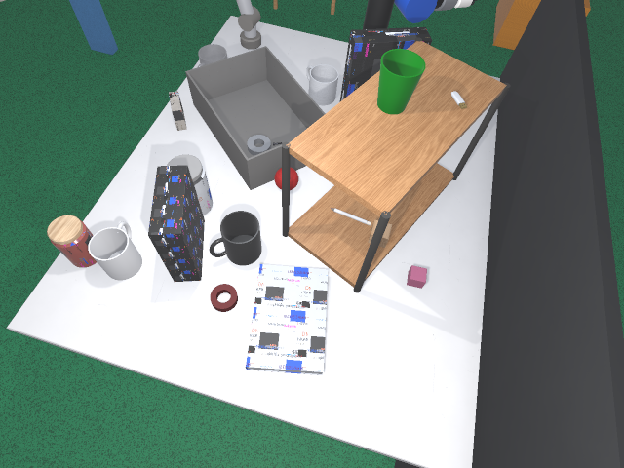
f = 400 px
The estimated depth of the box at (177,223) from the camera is 776mm.
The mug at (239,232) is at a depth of 1001mm.
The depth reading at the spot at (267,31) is 1466mm.
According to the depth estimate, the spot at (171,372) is 839mm from the camera.
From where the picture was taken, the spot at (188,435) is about 1358mm away.
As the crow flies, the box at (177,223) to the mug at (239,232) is 239mm.
